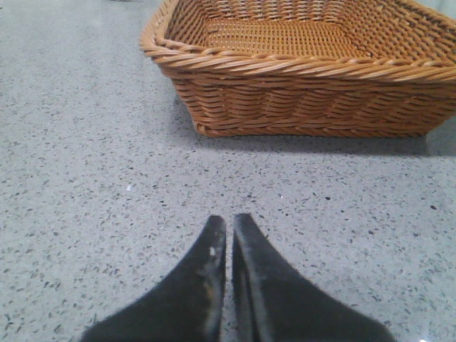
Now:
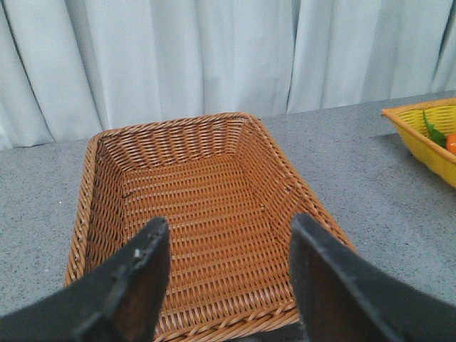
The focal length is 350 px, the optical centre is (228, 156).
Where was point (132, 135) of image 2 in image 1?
out of view
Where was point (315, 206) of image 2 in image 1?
[453, 26]
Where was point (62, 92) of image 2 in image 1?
out of view
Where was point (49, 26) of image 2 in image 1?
out of view
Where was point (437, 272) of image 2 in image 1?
out of view
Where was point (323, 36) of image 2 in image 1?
out of view
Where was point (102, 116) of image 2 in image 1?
out of view
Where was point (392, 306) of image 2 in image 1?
on the gripper
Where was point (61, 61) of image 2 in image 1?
out of view
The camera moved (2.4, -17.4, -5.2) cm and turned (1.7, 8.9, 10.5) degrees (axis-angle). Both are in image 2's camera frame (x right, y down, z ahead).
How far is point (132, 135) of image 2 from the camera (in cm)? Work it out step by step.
Match in image 1: out of view, so can't triangulate
Estimated depth: about 49.8 cm
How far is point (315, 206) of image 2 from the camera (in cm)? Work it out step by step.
Match in image 1: (453, 26)
Lens distortion: small
With the camera's turn undone = (453, 26) rotated by (-1.7, -8.9, -10.5) degrees = (358, 16)
Shift in y = 16 - 206 = -190 px
Pixels from centre = 16 - 156 = -140 px
Depth = (focal length * move down - pixels from centre * move ahead) / shift = (350 * (-17.4) - (-140) * (-5.2)) / (-190) = (-6090 - 728) / (-190) = -6818 / (-190) = 35.9 cm
